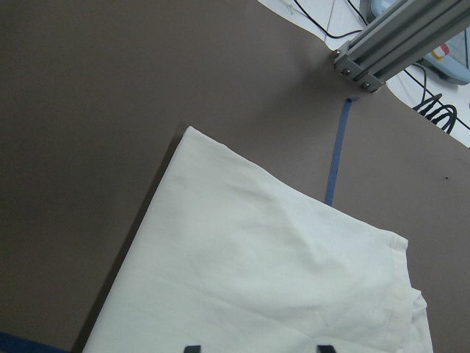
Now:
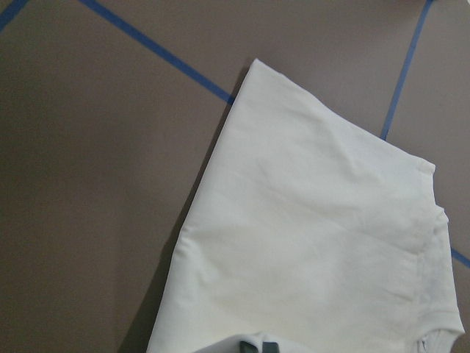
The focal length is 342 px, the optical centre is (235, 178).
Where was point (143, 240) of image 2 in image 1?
out of view
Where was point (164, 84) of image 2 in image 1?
out of view
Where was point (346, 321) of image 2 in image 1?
out of view
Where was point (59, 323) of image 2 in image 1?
out of view
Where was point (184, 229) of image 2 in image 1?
out of view
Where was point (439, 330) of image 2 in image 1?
out of view
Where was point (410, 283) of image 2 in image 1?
out of view
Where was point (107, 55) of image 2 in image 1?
out of view
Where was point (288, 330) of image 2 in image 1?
out of view
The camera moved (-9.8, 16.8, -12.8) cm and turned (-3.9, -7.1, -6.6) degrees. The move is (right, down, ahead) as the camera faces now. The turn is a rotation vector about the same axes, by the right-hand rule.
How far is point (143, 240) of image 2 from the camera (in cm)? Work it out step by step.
Match in image 1: out of view, so can't triangulate
Depth ≈ 30.4 cm
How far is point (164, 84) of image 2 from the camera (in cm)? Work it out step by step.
Match in image 1: out of view, so can't triangulate
Depth ≈ 34.1 cm
